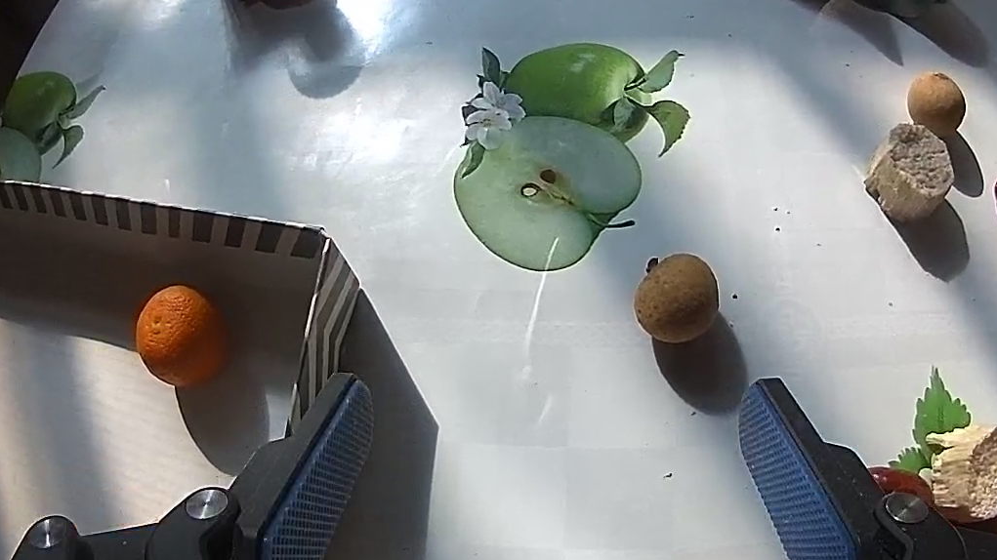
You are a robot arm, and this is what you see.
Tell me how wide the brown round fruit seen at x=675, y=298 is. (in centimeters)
2.4 cm

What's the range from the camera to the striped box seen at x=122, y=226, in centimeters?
16.3 cm

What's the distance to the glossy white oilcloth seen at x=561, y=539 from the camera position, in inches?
5.9 in

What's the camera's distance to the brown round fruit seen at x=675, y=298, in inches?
6.2 in

